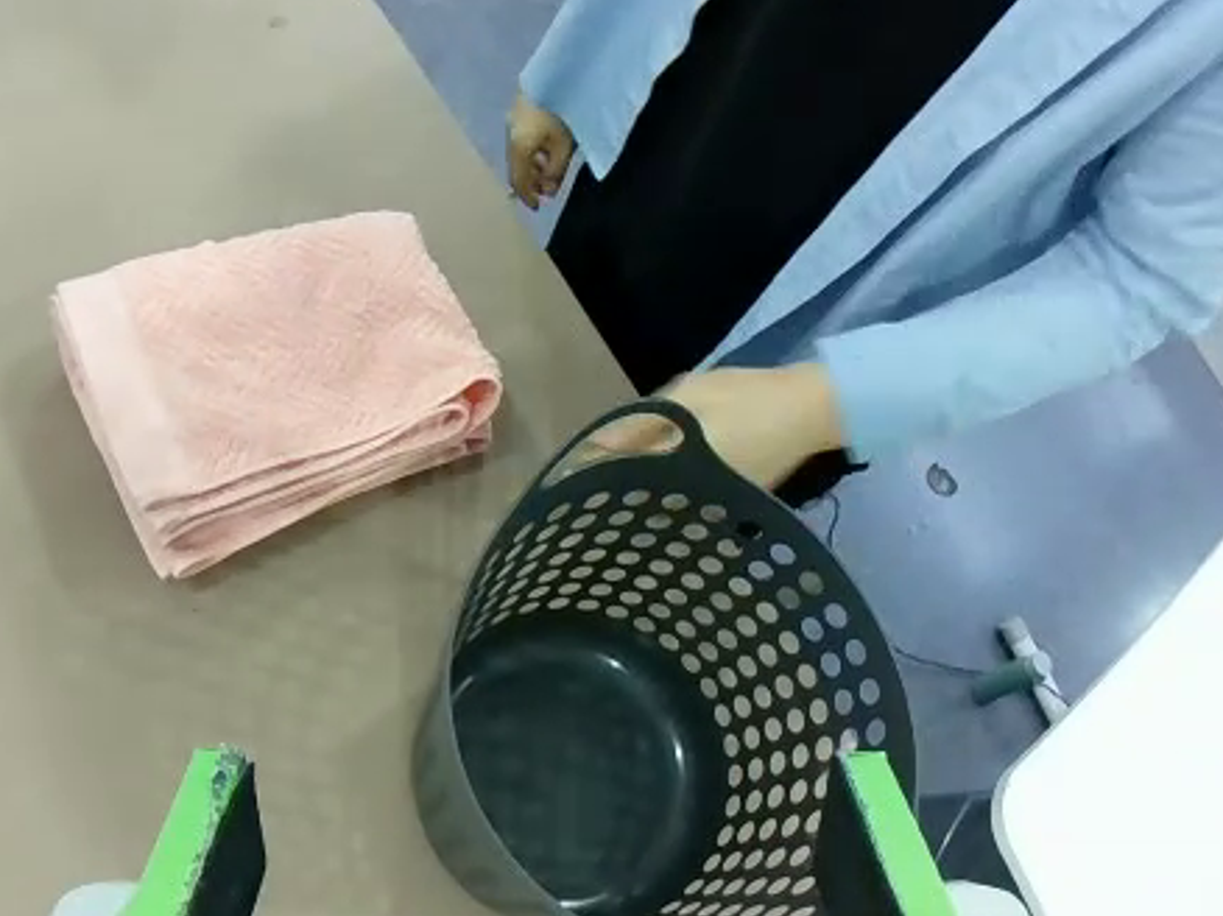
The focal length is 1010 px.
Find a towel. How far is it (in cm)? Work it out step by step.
Location: (277, 375)
Edges: (226, 241), (337, 501)
Size in the image = √((337 - 226)² + (501 - 241)²) = 283 px
Actual size ≈ 18.5 cm
Distance = focal length × actual size / size in the image = 1010 × 18.5 / 283 = 66.0 cm
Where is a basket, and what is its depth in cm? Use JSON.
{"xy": [663, 668], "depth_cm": 63.4}
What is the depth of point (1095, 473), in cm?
221.5
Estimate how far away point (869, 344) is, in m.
0.591
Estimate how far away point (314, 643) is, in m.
0.608
